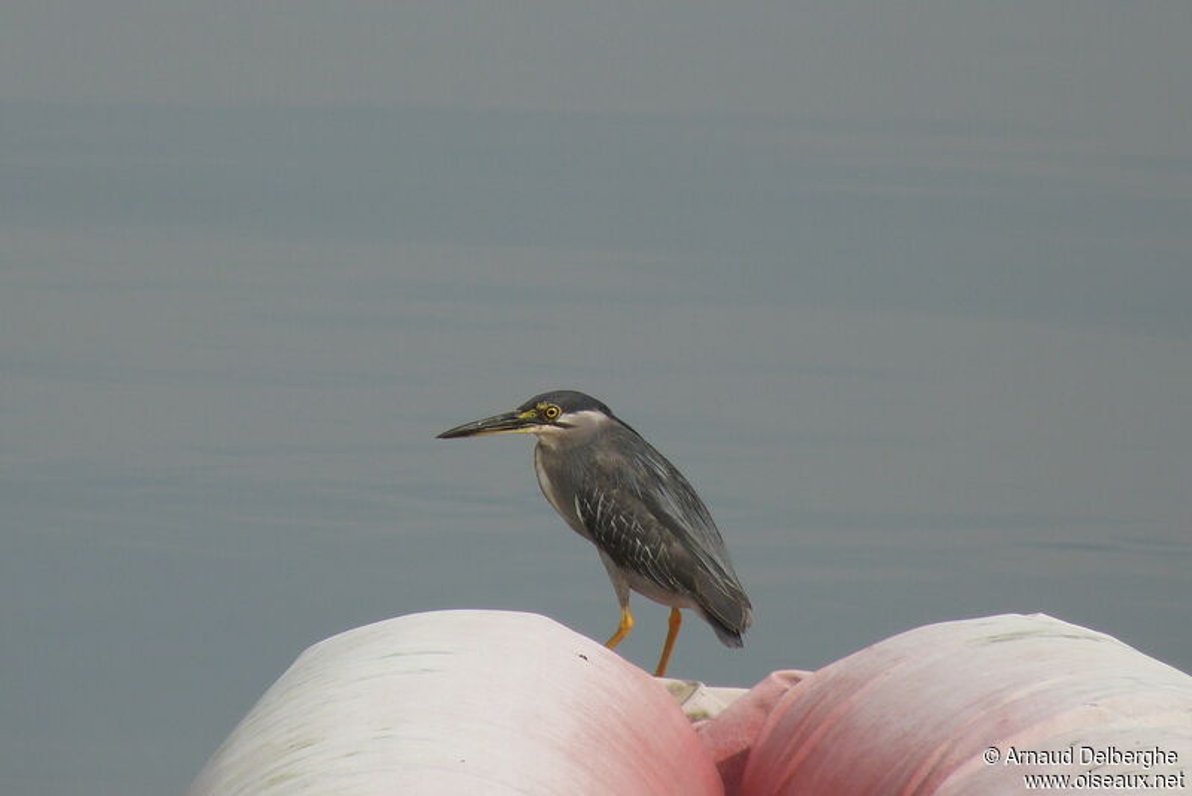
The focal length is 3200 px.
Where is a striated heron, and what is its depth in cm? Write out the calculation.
Location: (629, 510)
Edges: (528, 403), (739, 644)
Size in the image = sqrt((739 - 528)**2 + (644 - 403)**2) = 320 px
Real size ~ 20.5 cm
Distance from the camera = focal length * real size / size in the image = 3200 * 20.5 / 320 = 205.0 cm
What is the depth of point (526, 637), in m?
1.378
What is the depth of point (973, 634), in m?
1.381
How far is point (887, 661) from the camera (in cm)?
139.0
